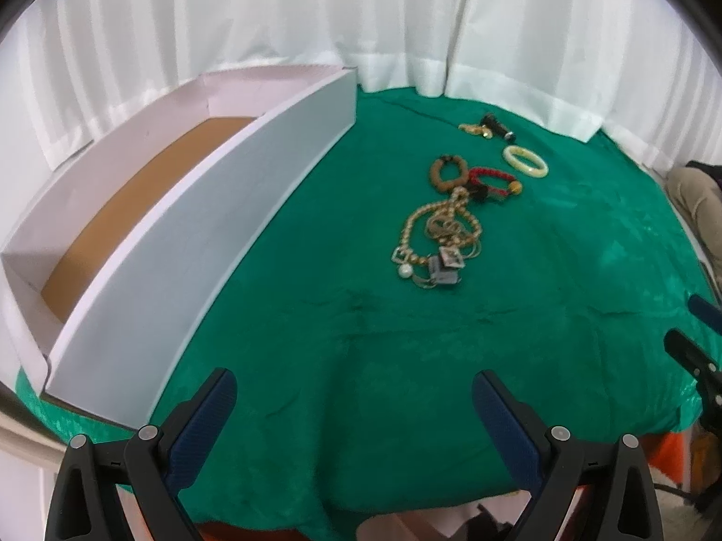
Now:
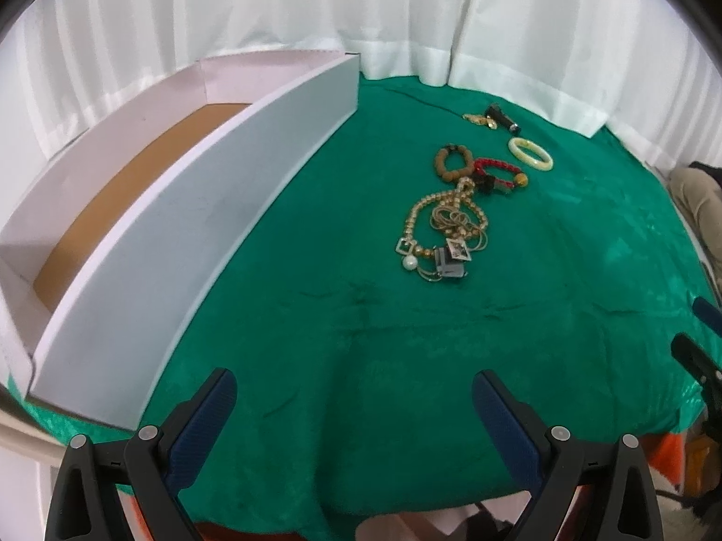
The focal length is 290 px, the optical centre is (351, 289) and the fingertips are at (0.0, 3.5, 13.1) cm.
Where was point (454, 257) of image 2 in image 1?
[448, 265]
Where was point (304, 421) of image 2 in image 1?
[304, 420]
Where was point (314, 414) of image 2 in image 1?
[313, 414]
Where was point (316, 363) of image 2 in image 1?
[315, 366]
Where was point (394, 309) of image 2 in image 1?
[390, 315]
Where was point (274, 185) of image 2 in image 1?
[275, 198]
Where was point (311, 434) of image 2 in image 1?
[311, 433]
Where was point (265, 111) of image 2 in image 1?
[267, 127]
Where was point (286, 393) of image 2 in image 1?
[287, 395]
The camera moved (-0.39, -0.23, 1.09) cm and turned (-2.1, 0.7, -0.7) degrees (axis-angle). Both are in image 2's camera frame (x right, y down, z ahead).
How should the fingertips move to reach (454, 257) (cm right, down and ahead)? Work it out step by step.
Same point in image 1: (448, 265)
Lens distortion: small
With the camera's turn undone = (448, 265) rotated by (2.1, -0.7, 0.7) degrees = (445, 256)
Parallax in x = 445 − 454 = -9 px, too small to triangulate
Depth ≈ 21.0 cm
Right of the camera ≈ 7.9 cm
Down from the camera ≈ -2.4 cm
Offset = (right, down, depth) − fingertips = (7.9, -2.4, 21.0) − (0.0, 3.5, 13.1) = (7.9, -5.9, 7.9) cm
Between the fingers? no
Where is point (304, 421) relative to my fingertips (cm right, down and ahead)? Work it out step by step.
Same point in image 1: (304, 420)
Lens distortion: small
With the camera's turn undone = (304, 420) rotated by (2.1, -0.7, 0.7) degrees = (300, 407)
Parallax in y = 407 − 421 = -14 px
Pixels from centre = 407 − 289 = 118 px
Depth = (focal length × move down − pixels from centre × move ahead) ÷ parallax = (290 × (-0.23) − 118 × 1.09) ÷ (-14) = (-66.7 − 128.62) ÷ (-14) = -195.32 ÷ (-14) = 14.0 cm
Right of the camera ≈ -2.4 cm
Down from the camera ≈ 6.9 cm
Offset = (right, down, depth) − fingertips = (-2.4, 6.9, 14.0) − (0.0, 3.5, 13.1) = (-2.4, 3.4, 0.9) cm
Between the fingers? no
